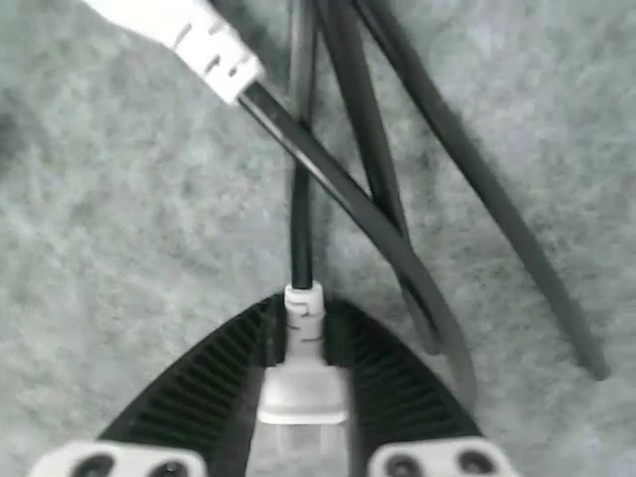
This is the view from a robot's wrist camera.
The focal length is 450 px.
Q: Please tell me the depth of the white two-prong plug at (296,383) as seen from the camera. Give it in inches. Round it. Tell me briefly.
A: The camera sees the white two-prong plug at (296,383) at a depth of 5 inches.
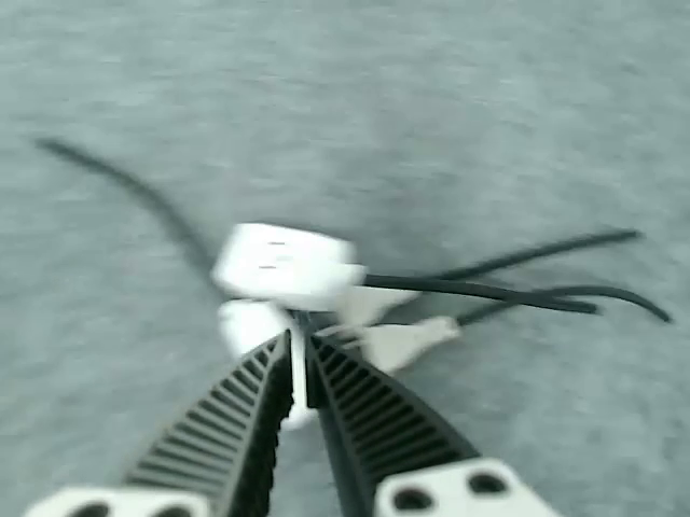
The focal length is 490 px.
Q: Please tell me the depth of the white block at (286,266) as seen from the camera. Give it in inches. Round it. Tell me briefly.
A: The camera sees the white block at (286,266) at a depth of 8 inches.
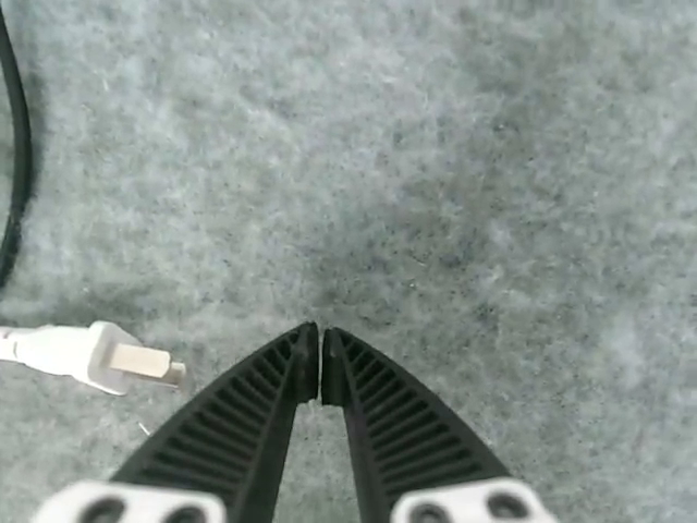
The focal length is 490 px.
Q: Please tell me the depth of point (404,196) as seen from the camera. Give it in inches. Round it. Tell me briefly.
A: The camera sees point (404,196) at a depth of 5 inches.
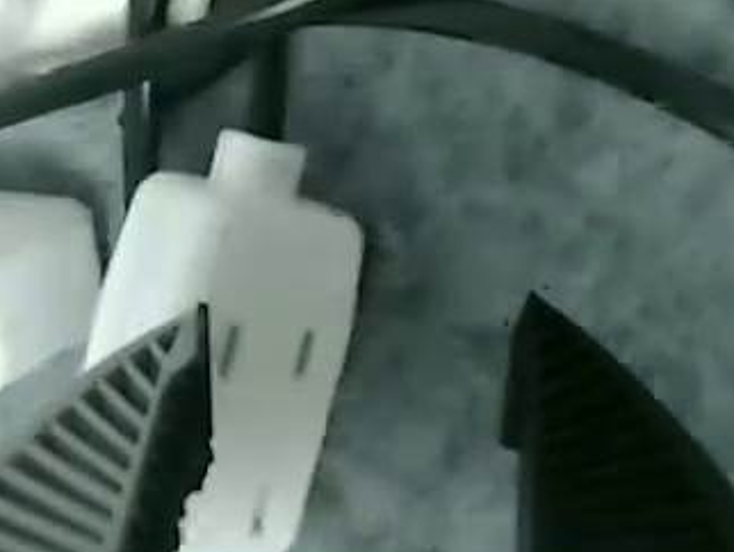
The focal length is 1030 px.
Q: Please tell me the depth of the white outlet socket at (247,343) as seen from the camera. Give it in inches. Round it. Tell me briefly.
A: The camera sees the white outlet socket at (247,343) at a depth of 5 inches.
